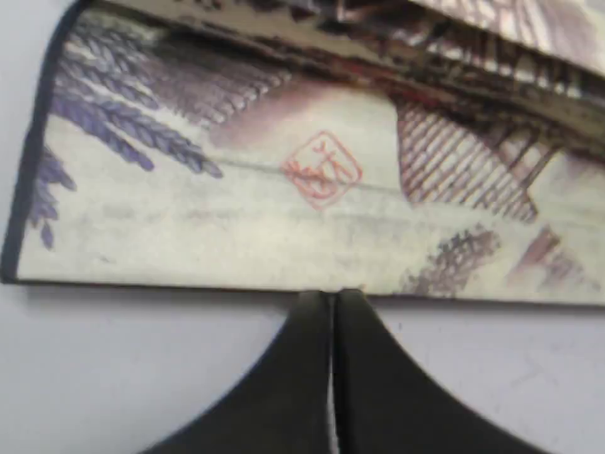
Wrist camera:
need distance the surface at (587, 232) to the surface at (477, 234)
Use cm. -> Approx. 2.9 cm.
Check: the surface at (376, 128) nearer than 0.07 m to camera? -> Nope.
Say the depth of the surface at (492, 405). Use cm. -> Approx. 13.9 cm.
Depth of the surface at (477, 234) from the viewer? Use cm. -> Approx. 13.7 cm.
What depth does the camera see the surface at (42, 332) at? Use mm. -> Approx. 128 mm.
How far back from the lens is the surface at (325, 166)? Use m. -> Approx. 0.134 m.
